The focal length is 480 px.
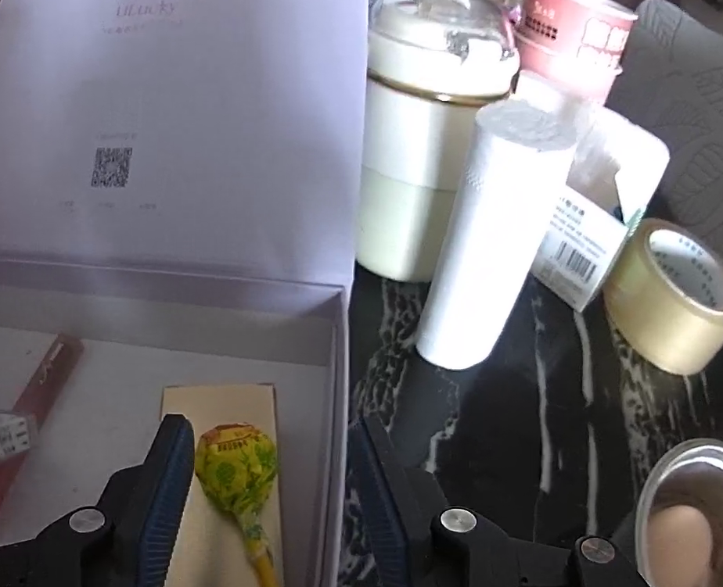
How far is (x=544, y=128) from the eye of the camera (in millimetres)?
177

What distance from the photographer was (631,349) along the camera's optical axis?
0.913 feet

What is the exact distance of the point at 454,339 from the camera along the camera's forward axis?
0.24 m

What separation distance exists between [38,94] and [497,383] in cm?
28.2

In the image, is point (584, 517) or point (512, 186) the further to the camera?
point (584, 517)

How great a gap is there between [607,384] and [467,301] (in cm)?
11.5

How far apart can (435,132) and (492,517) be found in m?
0.17

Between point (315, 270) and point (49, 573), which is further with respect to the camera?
point (315, 270)

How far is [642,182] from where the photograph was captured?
0.812 ft

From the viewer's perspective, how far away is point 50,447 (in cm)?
17.8

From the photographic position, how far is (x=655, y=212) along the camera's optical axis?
1.408 feet

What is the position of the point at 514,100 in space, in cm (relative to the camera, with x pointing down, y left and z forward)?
(-8.3, -7.0, 19.3)

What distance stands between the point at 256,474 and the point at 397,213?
15.3cm

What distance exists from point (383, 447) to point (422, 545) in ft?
0.10

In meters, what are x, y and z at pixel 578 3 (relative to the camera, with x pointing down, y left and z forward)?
(-0.181, -0.147, 0.245)

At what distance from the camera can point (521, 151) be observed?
0.542 ft

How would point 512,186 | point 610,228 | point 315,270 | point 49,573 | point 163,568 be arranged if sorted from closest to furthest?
point 49,573, point 163,568, point 512,186, point 315,270, point 610,228

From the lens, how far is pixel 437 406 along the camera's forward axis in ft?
0.76

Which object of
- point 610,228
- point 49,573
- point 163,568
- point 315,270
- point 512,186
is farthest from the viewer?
point 610,228

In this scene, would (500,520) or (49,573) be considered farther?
(500,520)

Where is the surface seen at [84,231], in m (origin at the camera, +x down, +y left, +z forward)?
(-0.028, 0.122, 0.187)

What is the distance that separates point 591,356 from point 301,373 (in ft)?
0.58

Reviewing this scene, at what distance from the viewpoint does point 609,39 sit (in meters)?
0.26
